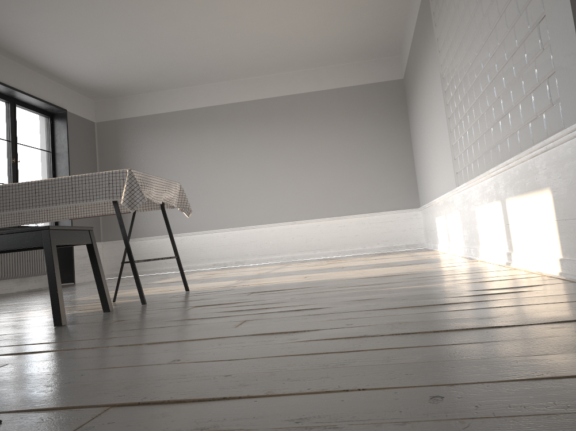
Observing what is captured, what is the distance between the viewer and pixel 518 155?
2.58 metres

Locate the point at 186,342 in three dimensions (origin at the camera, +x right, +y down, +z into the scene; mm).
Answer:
(-308, 384, 1572)

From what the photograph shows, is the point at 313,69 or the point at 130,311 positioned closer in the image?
the point at 130,311

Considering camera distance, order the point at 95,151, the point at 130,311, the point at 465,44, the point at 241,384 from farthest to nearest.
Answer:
the point at 95,151
the point at 465,44
the point at 130,311
the point at 241,384

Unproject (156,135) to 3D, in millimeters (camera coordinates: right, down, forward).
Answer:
(-2183, -1330, 8368)

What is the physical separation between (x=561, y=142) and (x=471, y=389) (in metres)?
1.58

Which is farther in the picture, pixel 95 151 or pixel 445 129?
pixel 95 151

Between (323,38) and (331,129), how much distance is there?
1549 millimetres

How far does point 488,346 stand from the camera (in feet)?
3.70

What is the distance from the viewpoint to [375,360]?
3.64 feet

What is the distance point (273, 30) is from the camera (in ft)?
21.0

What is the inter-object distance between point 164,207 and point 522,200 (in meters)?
2.38

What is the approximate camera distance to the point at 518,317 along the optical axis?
1.40 meters

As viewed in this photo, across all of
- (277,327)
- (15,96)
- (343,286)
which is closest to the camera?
(277,327)

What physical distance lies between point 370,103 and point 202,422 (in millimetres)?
7463

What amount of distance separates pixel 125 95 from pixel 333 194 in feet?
12.6

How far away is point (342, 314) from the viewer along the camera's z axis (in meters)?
1.81

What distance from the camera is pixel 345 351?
3.98 feet

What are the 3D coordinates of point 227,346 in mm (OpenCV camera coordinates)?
(-166, 361, 1432)

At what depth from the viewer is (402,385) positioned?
2.93ft

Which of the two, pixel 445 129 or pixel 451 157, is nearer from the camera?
pixel 451 157

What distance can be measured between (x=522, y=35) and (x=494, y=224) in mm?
1439

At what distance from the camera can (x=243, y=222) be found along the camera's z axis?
8086mm
